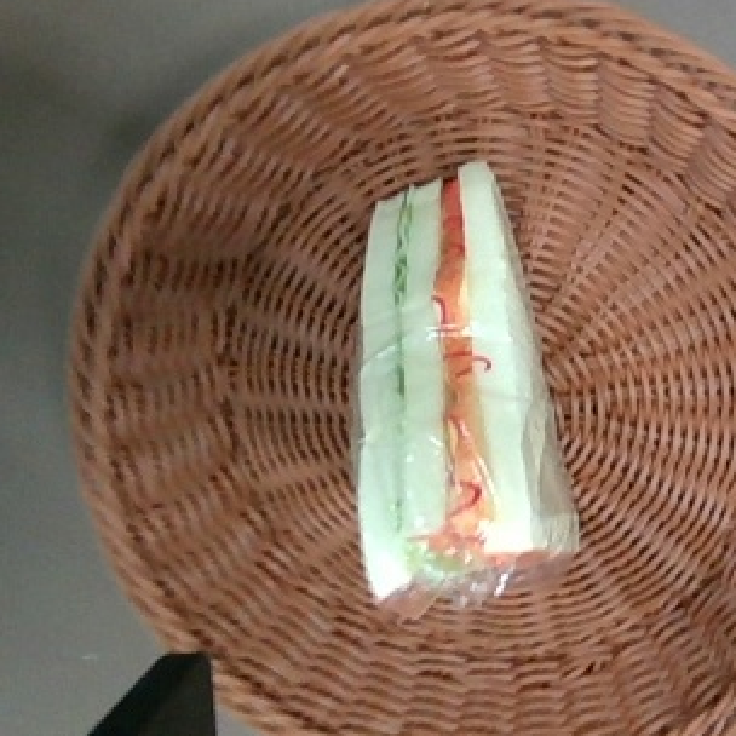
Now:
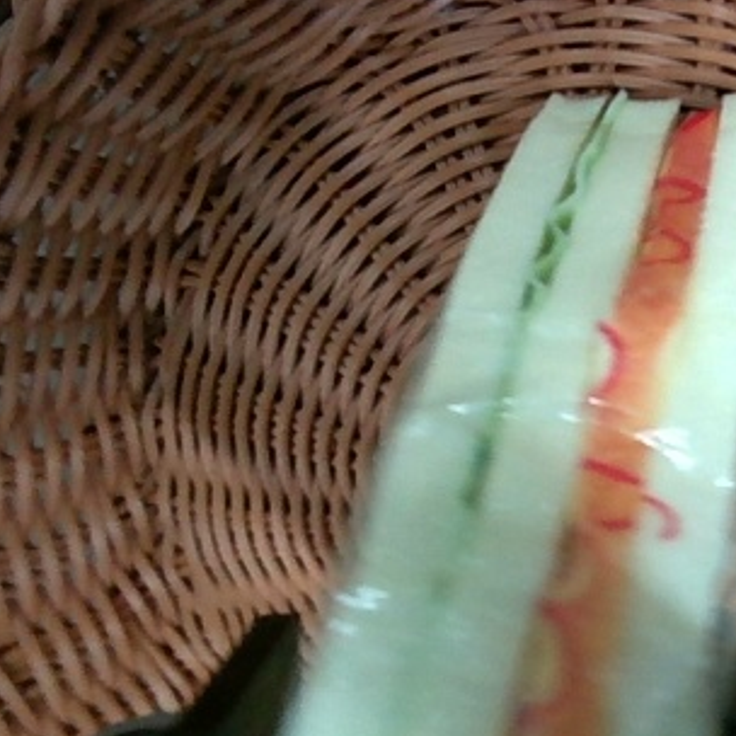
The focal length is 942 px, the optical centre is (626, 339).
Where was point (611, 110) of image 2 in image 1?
[409, 197]
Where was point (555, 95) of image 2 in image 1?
[379, 201]
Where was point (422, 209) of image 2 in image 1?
[339, 287]
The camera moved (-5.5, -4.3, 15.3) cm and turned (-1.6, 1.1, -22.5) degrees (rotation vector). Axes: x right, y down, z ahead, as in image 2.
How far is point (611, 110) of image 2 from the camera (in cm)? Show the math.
Same point in image 1: (409, 197)
Lens distortion: small
With the camera's turn undone = (409, 197) rotated by (1.6, -1.1, 22.5) degrees = (466, 93)
Disparity in x = 466 − 611 = -145 px
Pixels from centre = 466 − 626 = -160 px
Depth = (focal length × move right − pixels from centre × move ahead) / disparity = (942 × (-5.5) − (-160) × 15.3) / (-145) = (-5181 − (-2448)) / (-145) = -2733 / (-145) = 18.8 cm
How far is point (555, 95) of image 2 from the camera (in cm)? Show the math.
Same point in image 1: (379, 201)
Lens distortion: small
With the camera's turn undone = (379, 201) rotated by (1.6, -1.1, 22.5) degrees = (436, 85)
Disparity in x = 436 − 555 = -119 px
Pixels from centre = 436 − 626 = -190 px
Depth = (focal length × move right − pixels from centre × move ahead) / disparity = (942 × (-5.5) − (-190) × 15.3) / (-119) = (-5181 − (-2907)) / (-119) = -2274 / (-119) = 19.1 cm
